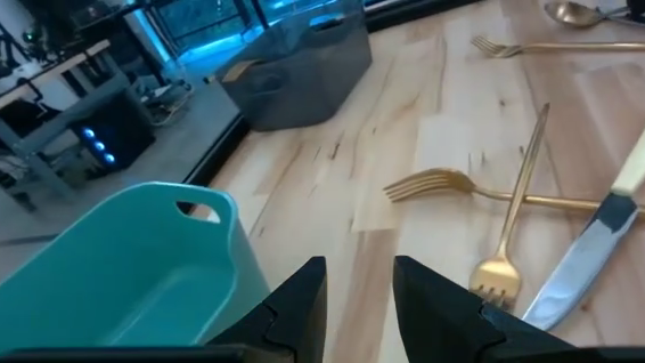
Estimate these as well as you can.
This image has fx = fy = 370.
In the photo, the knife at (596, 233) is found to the right of the gripper.
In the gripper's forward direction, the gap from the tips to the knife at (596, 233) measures 0.072 m.
